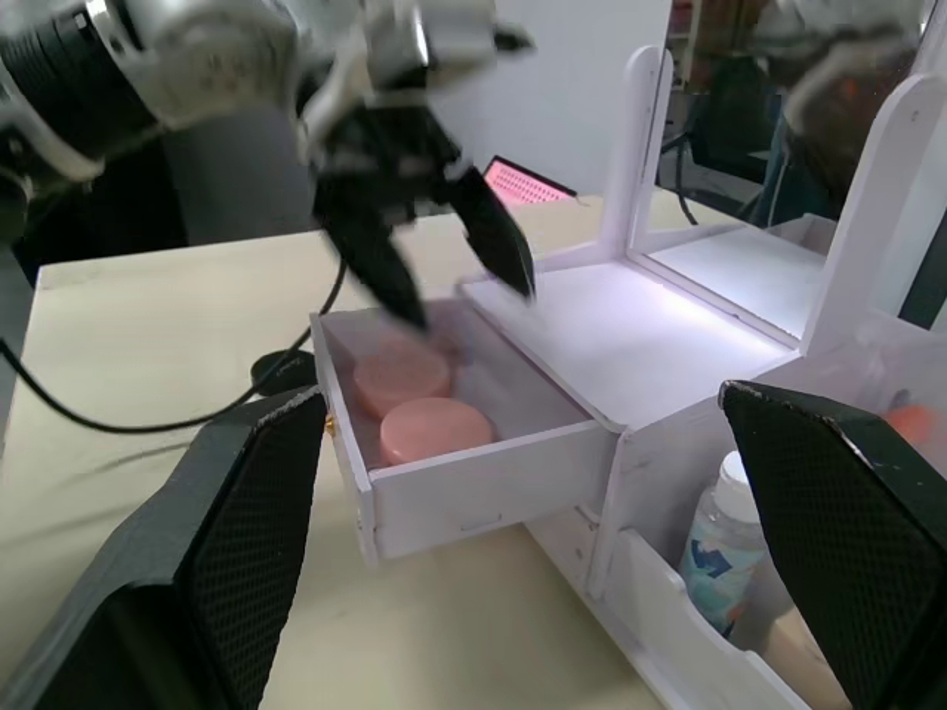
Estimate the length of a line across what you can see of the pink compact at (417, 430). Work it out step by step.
Physical span: about 4.9 cm
Edge pixels: (381, 439), (481, 415)
Span in pixels = sqrt((481 - 381)^2 + (439 - 415)^2) = 103 px
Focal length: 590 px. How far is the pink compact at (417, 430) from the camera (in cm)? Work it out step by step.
Distance = focal length * physical span / span in pixels = 590 * 4.9 / 103 = 28.1 cm
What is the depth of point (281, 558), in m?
0.077
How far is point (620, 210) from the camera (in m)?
0.373
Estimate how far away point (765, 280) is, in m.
0.342
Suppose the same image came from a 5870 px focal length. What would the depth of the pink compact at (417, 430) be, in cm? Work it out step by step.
Distance = focal length * physical span / span in pixels = 5870 * 4.9 / 103 = 279.3 cm
